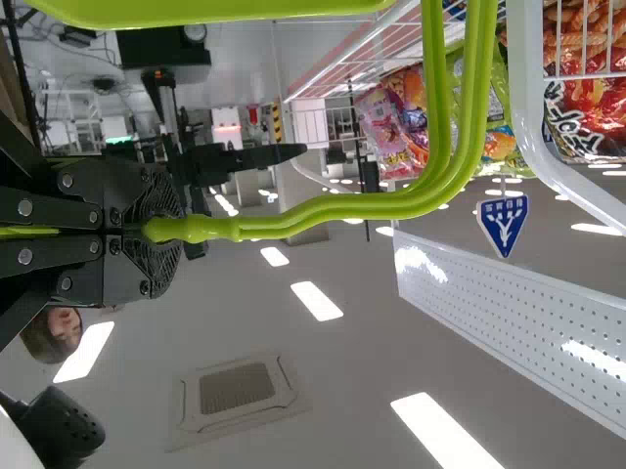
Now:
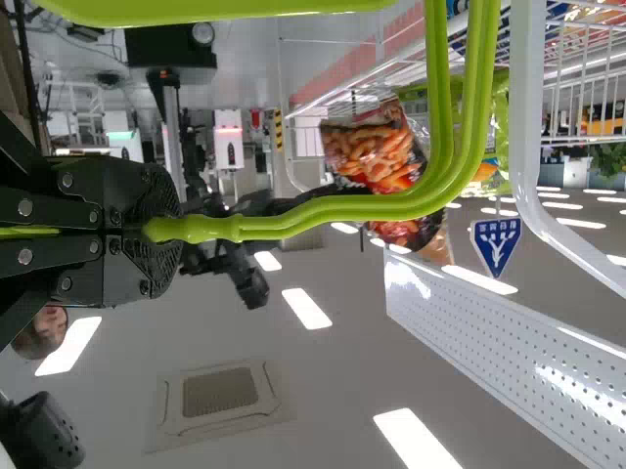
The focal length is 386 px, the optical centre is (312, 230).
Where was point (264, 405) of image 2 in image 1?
[281, 397]
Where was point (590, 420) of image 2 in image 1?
[612, 383]
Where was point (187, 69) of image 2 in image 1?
[181, 68]
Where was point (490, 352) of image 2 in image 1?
[505, 323]
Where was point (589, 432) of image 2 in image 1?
[611, 395]
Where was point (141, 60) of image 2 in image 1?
[135, 61]
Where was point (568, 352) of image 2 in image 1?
[586, 315]
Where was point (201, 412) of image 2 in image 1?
[218, 408]
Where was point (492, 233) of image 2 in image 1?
[499, 212]
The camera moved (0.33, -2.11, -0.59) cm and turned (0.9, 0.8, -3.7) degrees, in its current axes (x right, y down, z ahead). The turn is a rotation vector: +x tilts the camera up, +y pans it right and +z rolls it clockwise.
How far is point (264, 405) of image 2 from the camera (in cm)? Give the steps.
Match in image 1: (281, 397)
Lens distortion: small
Without the rotation = (281, 397) rotated by (-0.9, -0.8, 3.7) degrees = (264, 402)
Parallax in y = 402 − 405 = -3 px, too small to triangulate
Depth ≈ 262.7 cm
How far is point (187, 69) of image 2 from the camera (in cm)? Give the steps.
Match in image 1: (181, 68)
Lens distortion: small
Without the rotation = (181, 68) rotated by (-0.9, -0.8, 3.7) degrees = (186, 66)
Parallax in y = 66 − 69 = -3 px, too small to triangulate
Depth ≈ 265.7 cm
